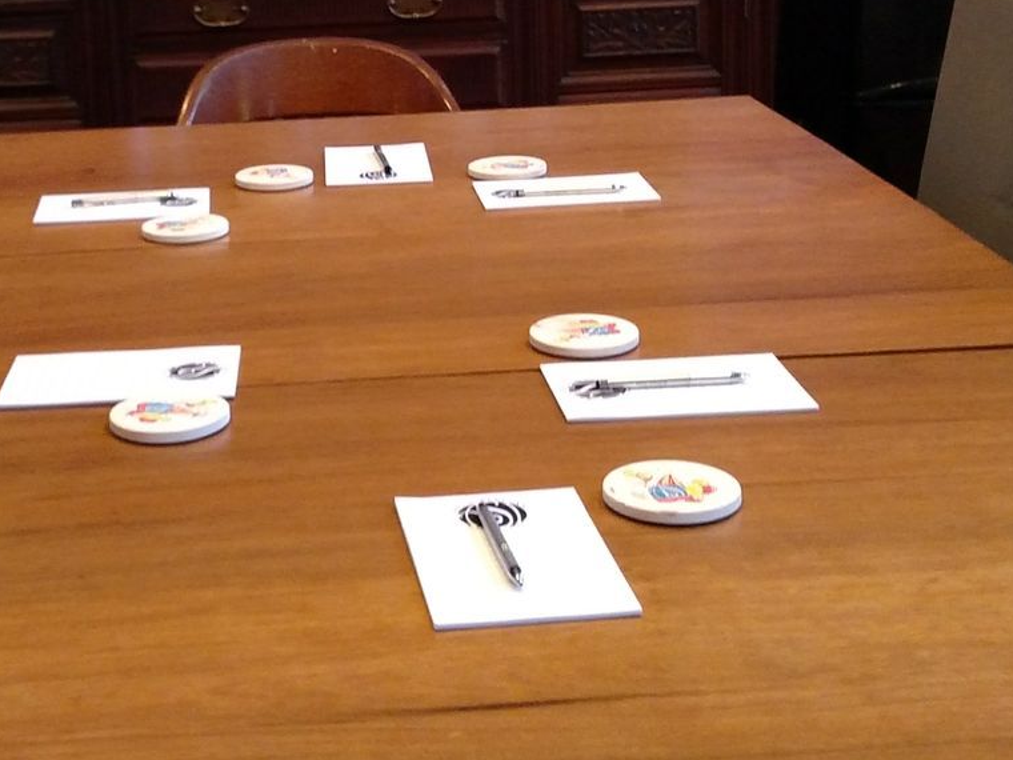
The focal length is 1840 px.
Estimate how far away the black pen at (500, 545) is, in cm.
113.5
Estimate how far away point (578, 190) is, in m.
2.037
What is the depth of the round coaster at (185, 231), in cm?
191.9
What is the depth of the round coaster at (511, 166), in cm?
214.8
